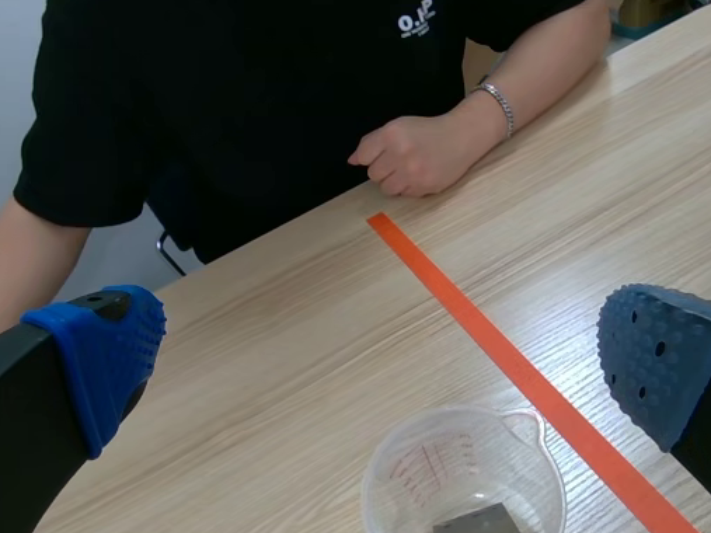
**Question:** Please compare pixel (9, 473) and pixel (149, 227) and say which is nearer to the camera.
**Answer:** Pixel (9, 473).

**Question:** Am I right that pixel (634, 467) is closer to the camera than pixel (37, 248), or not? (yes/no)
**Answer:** Yes.

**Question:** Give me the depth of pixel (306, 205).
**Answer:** 637 mm.

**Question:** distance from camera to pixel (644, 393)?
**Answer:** 100 mm.

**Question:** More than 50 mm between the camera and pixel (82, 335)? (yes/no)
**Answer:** Yes.

